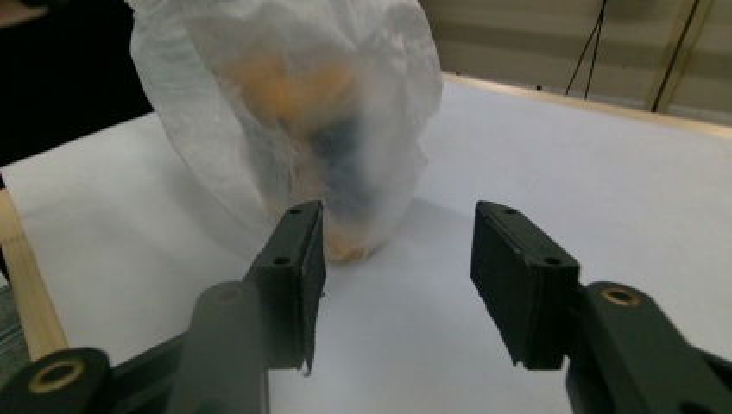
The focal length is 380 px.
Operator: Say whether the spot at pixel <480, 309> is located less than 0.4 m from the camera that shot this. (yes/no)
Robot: Yes.
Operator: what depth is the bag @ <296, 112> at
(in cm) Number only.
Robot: 20.4
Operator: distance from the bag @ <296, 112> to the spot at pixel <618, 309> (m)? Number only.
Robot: 0.177
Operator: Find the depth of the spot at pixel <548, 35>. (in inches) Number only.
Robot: 54.4
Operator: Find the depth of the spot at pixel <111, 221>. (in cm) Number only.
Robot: 35.7
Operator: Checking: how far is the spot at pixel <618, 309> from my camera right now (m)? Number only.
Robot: 0.062
